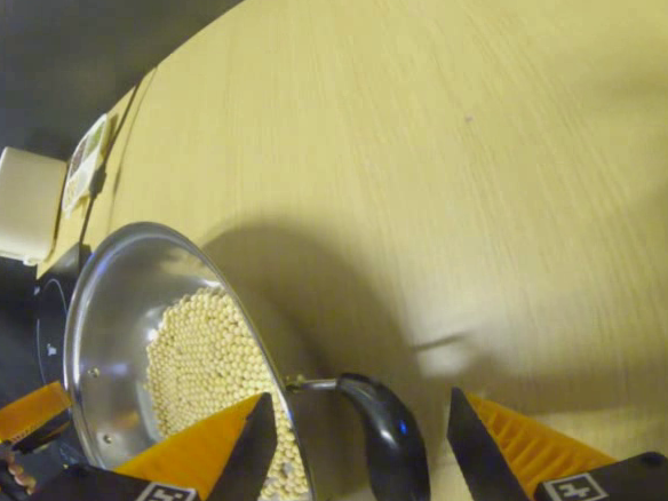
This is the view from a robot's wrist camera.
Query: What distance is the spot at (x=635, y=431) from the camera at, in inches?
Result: Depth: 4.3 inches.
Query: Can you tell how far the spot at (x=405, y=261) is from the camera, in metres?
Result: That's 0.193 metres.
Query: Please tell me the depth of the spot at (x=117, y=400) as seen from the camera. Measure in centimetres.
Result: Close to 26.9 centimetres.
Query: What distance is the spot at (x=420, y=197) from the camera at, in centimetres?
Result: Roughly 19.5 centimetres from the viewpoint.
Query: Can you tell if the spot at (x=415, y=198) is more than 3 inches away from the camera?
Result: Yes.
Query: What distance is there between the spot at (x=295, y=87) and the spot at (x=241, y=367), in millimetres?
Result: Around 243 millimetres.
